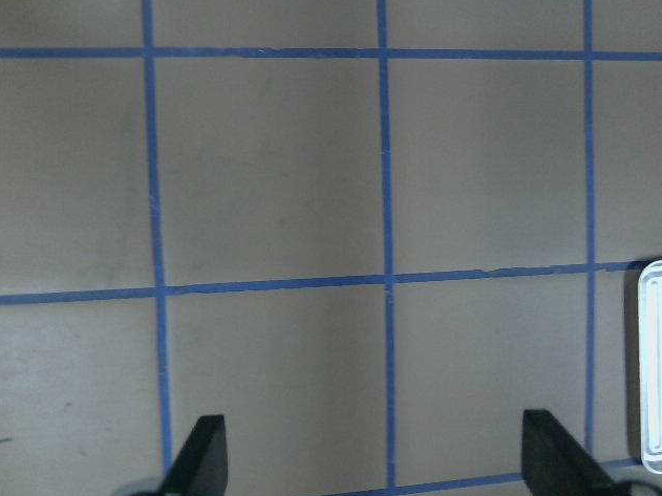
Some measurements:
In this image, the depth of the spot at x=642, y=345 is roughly 57 centimetres.
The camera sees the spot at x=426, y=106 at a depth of 52 centimetres.
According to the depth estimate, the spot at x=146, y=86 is 48 centimetres from the camera.
